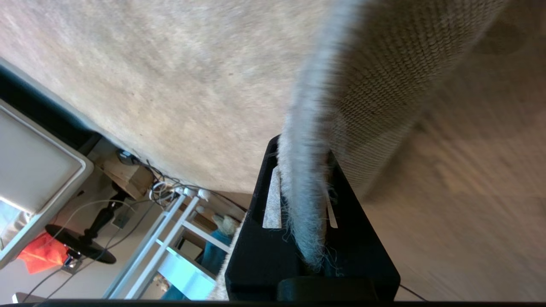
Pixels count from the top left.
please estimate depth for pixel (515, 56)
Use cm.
Approx. 18 centimeters.
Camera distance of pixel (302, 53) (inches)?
Approx. 10 inches.
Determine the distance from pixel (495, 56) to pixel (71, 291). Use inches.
Approx. 72 inches.
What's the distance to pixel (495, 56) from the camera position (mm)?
Approx. 185 millimeters.
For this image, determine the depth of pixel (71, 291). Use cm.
Approx. 136 centimeters.
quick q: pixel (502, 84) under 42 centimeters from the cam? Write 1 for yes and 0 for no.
1
